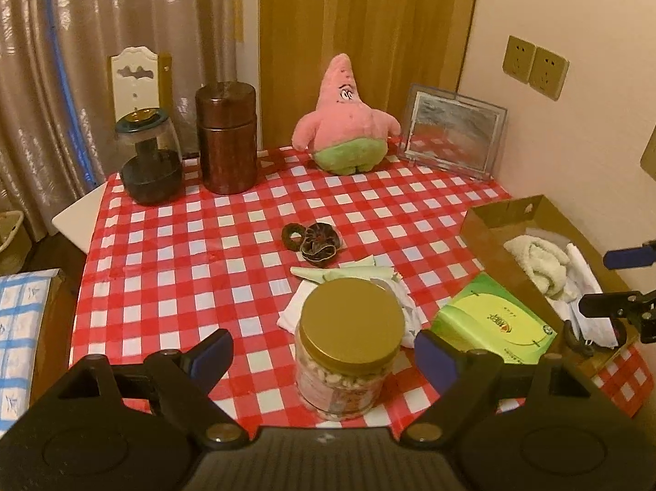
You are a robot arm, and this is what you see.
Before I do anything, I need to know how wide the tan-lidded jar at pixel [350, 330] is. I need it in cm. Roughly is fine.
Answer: approximately 9 cm
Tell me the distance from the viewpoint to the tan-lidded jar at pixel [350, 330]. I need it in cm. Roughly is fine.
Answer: approximately 28 cm
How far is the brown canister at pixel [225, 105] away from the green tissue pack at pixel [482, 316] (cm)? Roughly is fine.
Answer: approximately 49 cm
